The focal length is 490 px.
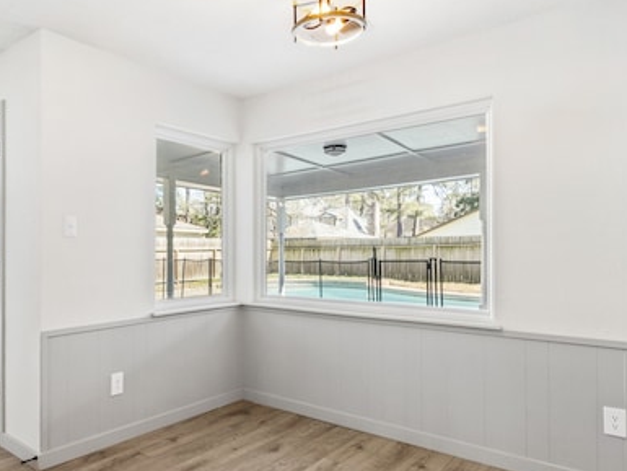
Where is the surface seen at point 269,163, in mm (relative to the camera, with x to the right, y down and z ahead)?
(-369, -567, 3914)

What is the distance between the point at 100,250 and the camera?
2.81 meters

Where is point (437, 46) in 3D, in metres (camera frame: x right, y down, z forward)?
(0.70, -1.11, 3.07)

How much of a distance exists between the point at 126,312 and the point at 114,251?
1.29 feet

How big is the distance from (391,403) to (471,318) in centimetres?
73

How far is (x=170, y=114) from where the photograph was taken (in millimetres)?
3339

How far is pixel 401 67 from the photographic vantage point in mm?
3185

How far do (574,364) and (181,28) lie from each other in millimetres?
2700

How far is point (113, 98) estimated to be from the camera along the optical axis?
116 inches

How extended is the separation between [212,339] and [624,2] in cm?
306

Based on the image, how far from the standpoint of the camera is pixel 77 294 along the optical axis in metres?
2.66

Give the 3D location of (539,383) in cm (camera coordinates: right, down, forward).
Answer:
(115, 78, 270)

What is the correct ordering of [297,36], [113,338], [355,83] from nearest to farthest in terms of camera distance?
[297,36], [113,338], [355,83]

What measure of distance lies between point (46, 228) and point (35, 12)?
1118 millimetres

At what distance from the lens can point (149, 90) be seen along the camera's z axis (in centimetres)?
318

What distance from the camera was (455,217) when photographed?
10.2 feet

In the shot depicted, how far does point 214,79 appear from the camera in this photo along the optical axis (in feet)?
11.3

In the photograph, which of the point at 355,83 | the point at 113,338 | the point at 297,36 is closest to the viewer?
the point at 297,36

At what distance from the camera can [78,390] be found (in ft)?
8.66

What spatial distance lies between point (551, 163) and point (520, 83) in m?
0.47

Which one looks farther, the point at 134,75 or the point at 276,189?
the point at 276,189

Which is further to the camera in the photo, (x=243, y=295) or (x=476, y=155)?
(x=243, y=295)

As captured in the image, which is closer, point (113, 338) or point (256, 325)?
point (113, 338)
